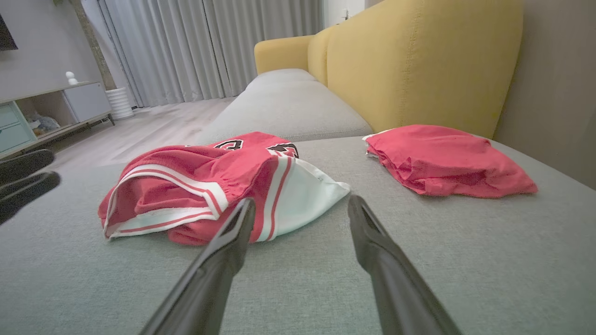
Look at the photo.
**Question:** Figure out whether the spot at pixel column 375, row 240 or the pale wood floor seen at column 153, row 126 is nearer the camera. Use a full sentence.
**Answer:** From the camera's viewpoint, the closer of the pale wood floor seen at column 153, row 126 and the spot at pixel column 375, row 240 is the spot at pixel column 375, row 240.

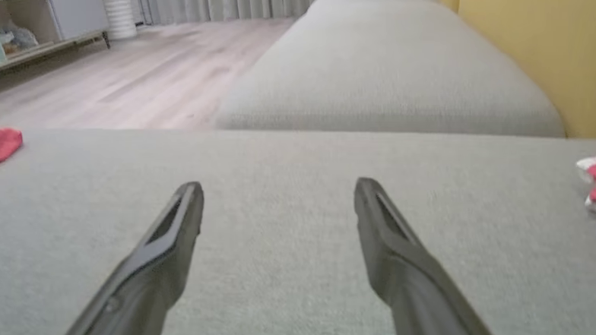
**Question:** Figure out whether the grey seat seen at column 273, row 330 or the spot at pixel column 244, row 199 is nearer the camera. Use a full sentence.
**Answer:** From the camera's viewpoint, the closer of the spot at pixel column 244, row 199 and the grey seat seen at column 273, row 330 is the grey seat seen at column 273, row 330.

